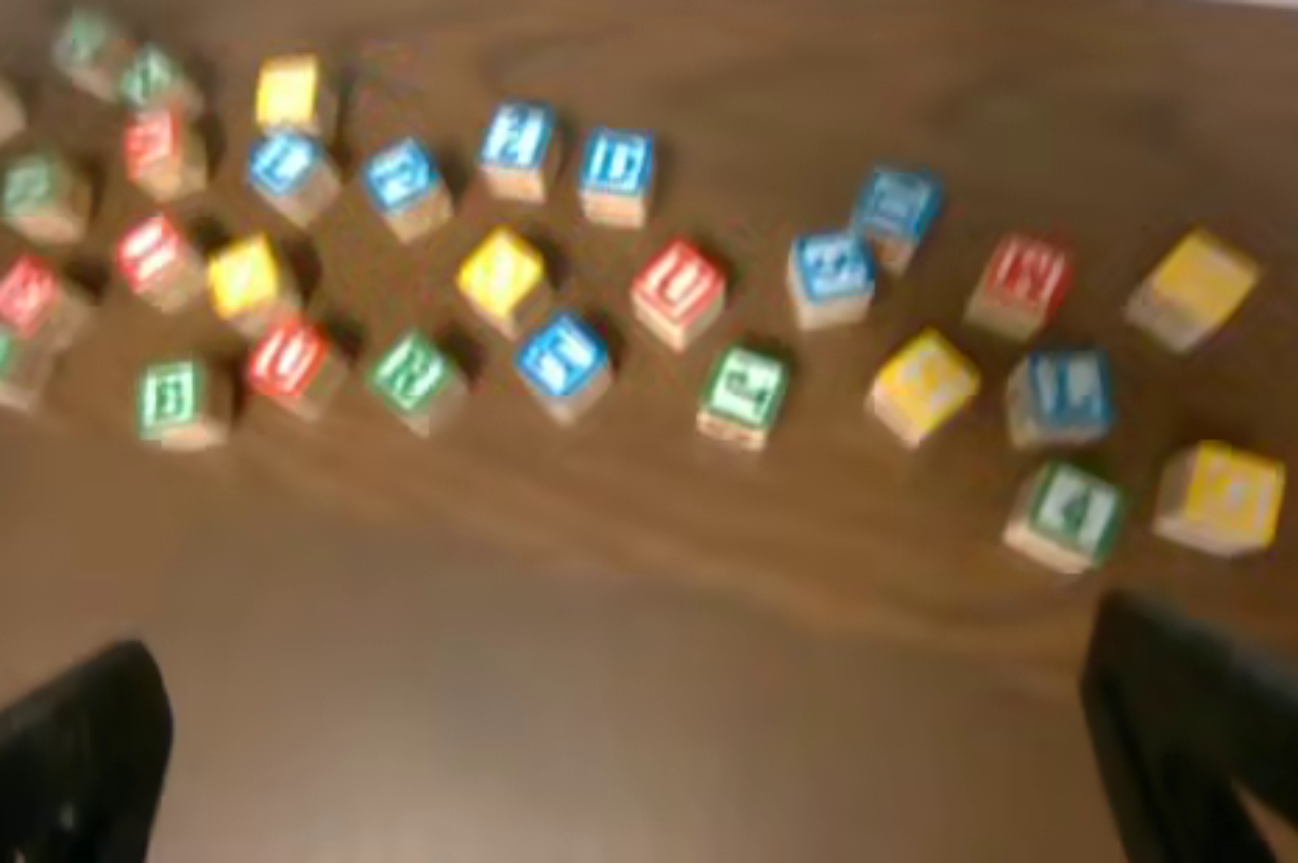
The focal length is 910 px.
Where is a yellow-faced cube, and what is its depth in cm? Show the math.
Location: (926, 385)
Edges: (886, 423), (957, 352)
Size in the image = √((957 − 886)² + (423 − 352)²) = 100 px
Physical size ≈ 4.2 cm
Distance = focal length × physical size ÷ size in the image = 910 × 4.2 ÷ 100 = 38.2 cm
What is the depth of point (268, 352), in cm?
41.4
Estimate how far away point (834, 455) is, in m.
0.394
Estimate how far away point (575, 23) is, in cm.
49.5
